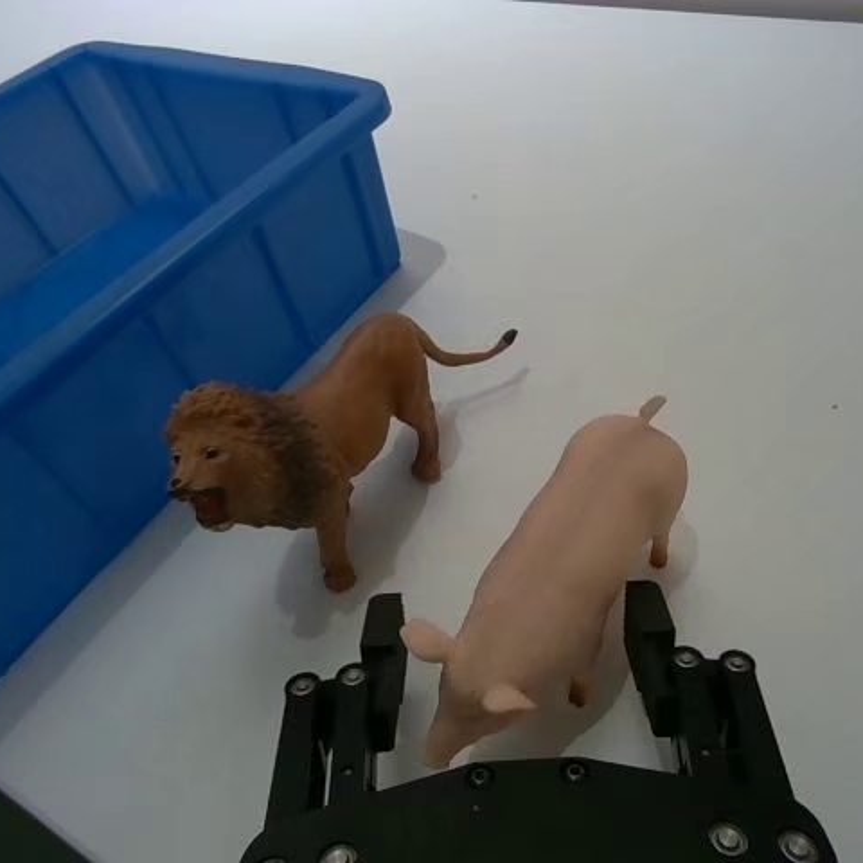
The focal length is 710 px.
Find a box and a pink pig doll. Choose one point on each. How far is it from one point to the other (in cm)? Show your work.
Box: at (105, 306), depth ≈ 18.4 cm
Pink pig doll: at (570, 542), depth ≈ 15.7 cm
Gap in the image plane ≈ 13.2 cm
Depth gap = 18.4 − 15.7 = 2.7 cm
Total distance = √(gap in the image plane² + depth gap²) = √(13.2² + 2.7²) = 13.5 cm
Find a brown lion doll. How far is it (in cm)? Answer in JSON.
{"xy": [310, 434], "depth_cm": 17.0}
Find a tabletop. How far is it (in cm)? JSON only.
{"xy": [822, 270], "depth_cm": 26.6}
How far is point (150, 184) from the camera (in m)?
0.354
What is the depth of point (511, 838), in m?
0.104
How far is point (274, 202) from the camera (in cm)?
22.0
